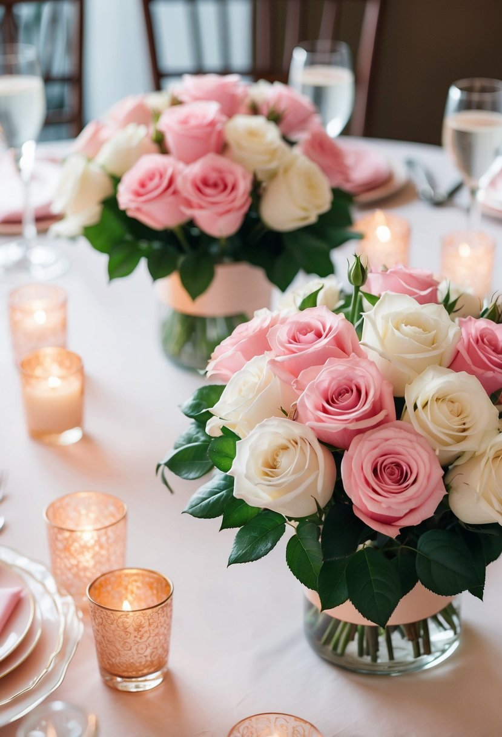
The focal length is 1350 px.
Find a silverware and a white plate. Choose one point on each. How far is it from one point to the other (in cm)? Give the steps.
Silverware: pixel (430, 184), depth: about 176.3 cm
White plate: pixel (386, 185), depth: about 175.8 cm
Offset in the image plane: about 5.7 cm
Depth offset = 176.3 - 175.8 = 0.5 cm
Distance = sqrt(offset in the image plane^2 + depth offset^2) = sqrt(5.7^2 + 0.5^2) = 5.7 cm
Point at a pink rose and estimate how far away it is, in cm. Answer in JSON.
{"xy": [392, 478], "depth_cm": 92.0}
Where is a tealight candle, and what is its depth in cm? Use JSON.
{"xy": [131, 627], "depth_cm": 99.3}
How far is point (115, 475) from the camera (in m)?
1.236
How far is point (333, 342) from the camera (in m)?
0.956
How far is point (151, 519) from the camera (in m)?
1.181
